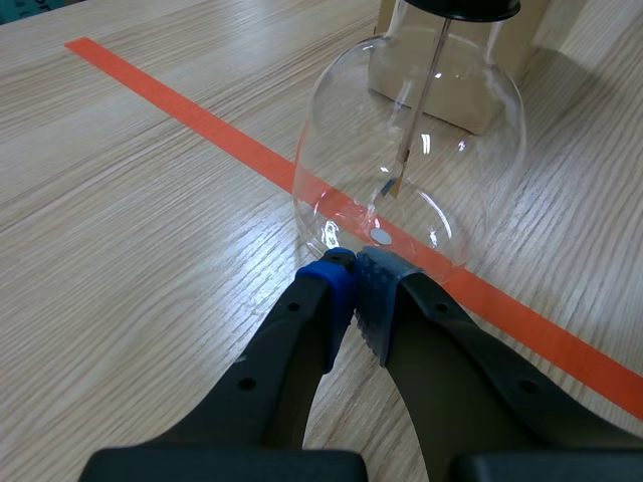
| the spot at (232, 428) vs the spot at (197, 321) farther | the spot at (197, 321) |
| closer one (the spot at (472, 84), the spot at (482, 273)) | the spot at (482, 273) |
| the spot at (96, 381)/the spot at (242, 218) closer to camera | the spot at (96, 381) |
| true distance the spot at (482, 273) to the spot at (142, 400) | 163 millimetres |
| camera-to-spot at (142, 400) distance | 152 millimetres |
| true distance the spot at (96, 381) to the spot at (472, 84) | 259 millimetres |
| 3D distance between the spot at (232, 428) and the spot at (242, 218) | 153 millimetres |
